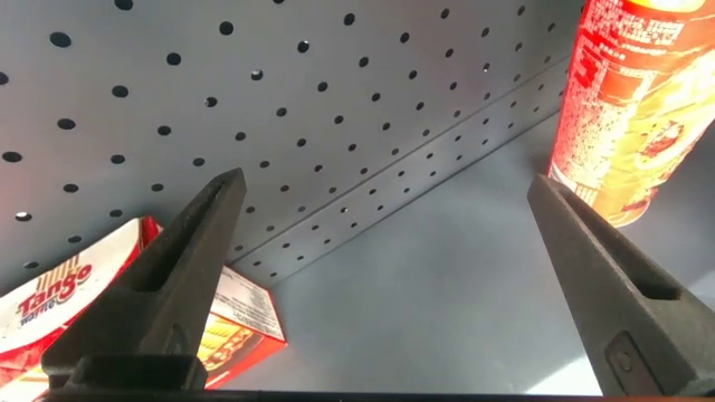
(1) Check whether the distance from the camera to the back can exceeds 90 millimeters. Reply YES or NO. Answer "NOT_FOUND" if you can't see it.
Solution: YES.
(2) Give an estimate of the distance between the spot at column 132, row 362 and the spot at column 304, row 162.
Solution: Approx. 168 millimeters.
